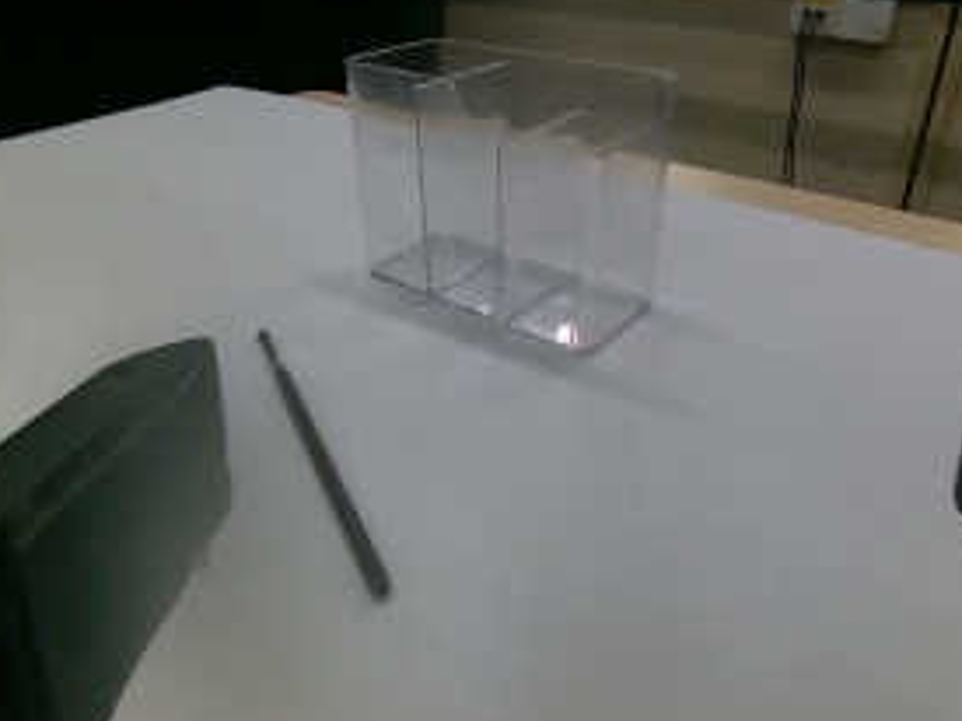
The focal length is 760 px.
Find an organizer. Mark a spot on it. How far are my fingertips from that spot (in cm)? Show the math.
Where the fingertips would meet: pixel (583, 357), depth ≈ 11.2 cm
Organizer: pixel (512, 141), depth ≈ 27.6 cm
Ahead = object depth − fingertip depth = 27.6 − 11.2 = 16.4 cm
Right of the fingertips ≈ -1.3 cm
Down from the fingertips ≈ -6.9 cm
Total distance = √(ahead² + right² + down²) = √(16.4² + (-1.3)² + (-6.9)²) = 17.8 cm
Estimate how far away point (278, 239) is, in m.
0.399
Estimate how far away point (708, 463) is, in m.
0.249
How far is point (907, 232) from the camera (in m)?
0.463
